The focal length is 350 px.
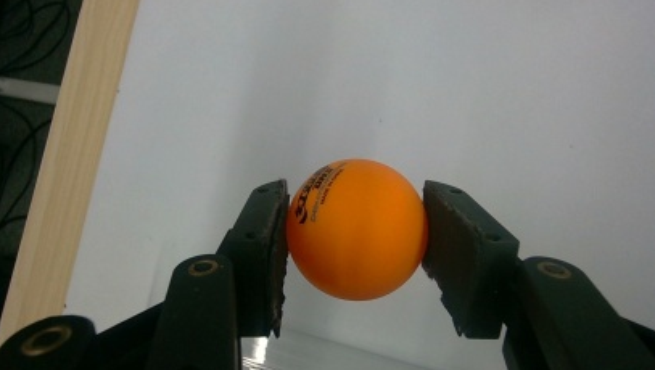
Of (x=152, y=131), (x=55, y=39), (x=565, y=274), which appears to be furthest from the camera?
(x=55, y=39)

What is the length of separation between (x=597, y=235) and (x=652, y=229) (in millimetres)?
30

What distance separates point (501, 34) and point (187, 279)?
0.27 m

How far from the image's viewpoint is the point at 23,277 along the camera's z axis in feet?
1.16

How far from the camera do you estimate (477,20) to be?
252mm

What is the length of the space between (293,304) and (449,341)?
0.11 meters

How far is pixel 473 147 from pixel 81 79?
1.256ft

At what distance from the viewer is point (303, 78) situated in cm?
28.0

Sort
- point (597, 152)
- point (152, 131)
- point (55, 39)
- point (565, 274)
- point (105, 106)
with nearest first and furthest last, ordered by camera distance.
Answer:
point (565, 274) < point (597, 152) < point (152, 131) < point (105, 106) < point (55, 39)

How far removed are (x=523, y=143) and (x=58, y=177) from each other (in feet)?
1.39

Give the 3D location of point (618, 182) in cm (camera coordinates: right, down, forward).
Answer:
(18.6, -0.2, 22.3)

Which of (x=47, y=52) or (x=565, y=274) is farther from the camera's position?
(x=47, y=52)

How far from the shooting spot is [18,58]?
4.284 feet

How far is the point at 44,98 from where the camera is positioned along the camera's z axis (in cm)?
123.0

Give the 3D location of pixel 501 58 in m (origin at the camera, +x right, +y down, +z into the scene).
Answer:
(0.122, -0.089, 0.246)

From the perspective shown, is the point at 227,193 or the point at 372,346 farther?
the point at 227,193

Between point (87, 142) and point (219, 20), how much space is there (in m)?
0.18

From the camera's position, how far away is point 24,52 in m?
1.30

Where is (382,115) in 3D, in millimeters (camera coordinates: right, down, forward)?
(41, -52, 262)

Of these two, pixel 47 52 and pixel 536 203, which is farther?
pixel 47 52

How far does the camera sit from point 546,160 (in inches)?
9.20

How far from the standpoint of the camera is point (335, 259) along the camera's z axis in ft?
0.25

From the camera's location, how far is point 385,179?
0.09 metres
